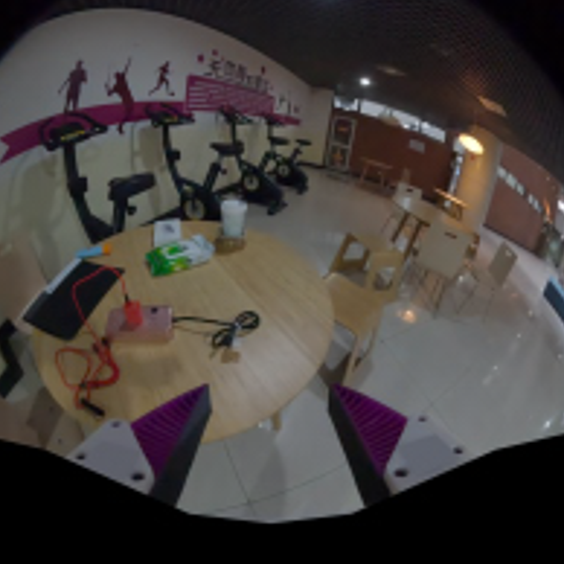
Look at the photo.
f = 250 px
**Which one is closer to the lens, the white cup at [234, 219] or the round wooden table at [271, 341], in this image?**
round wooden table

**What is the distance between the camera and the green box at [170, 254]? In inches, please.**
28.3

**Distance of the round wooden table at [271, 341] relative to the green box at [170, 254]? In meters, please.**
0.417

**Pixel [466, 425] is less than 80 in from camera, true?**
Yep

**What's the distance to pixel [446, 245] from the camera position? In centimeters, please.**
166.8

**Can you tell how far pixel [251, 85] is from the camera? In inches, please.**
127.7

